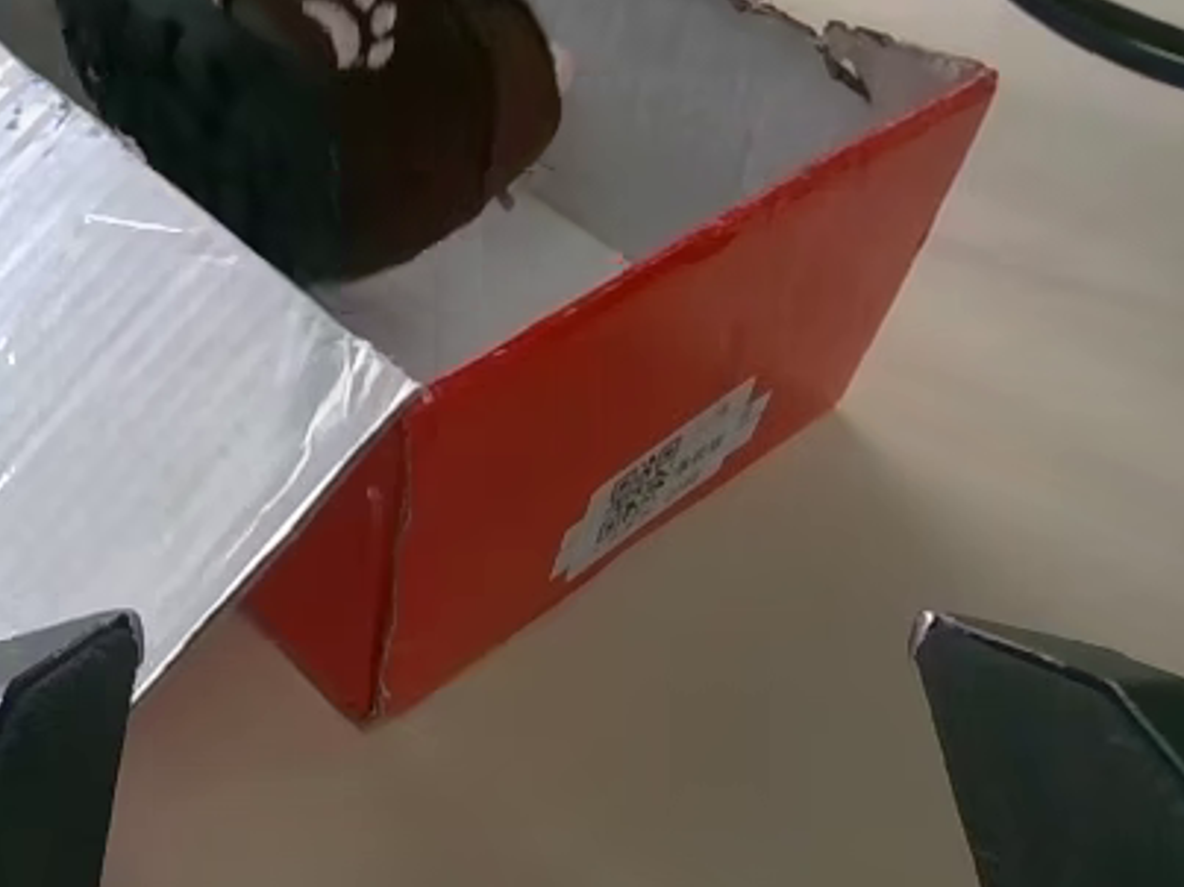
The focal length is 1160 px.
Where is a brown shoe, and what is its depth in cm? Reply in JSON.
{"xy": [307, 71], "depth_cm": 15.8}
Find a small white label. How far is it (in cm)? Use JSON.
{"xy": [691, 453], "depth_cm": 18.1}
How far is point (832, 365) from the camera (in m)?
0.199
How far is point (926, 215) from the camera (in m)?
0.180
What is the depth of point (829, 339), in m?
0.188
